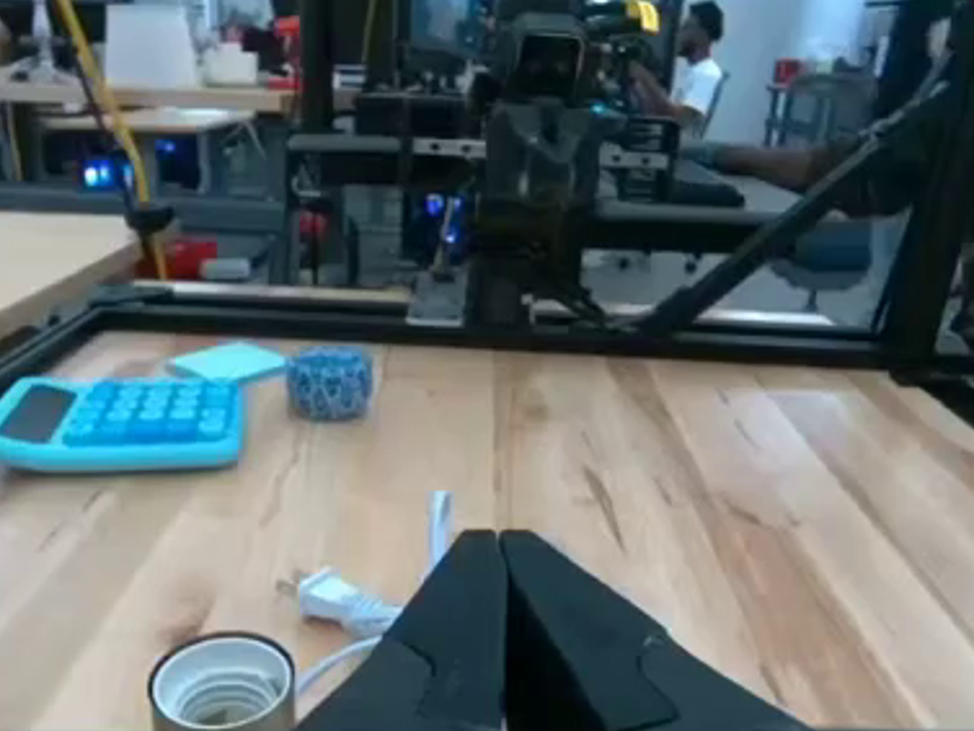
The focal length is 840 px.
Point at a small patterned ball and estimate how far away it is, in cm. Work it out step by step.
Position in the image: (329, 370)
Endpoints: (288, 383), (373, 383)
Size in the image = 373 − 288 = 85 px
Real size ≈ 5.9 cm
Depth = focal length × real size ÷ size in the image = 840 × 5.9 ÷ 85 = 58.3 cm
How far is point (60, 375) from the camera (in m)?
0.659
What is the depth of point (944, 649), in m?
0.361
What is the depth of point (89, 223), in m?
1.158
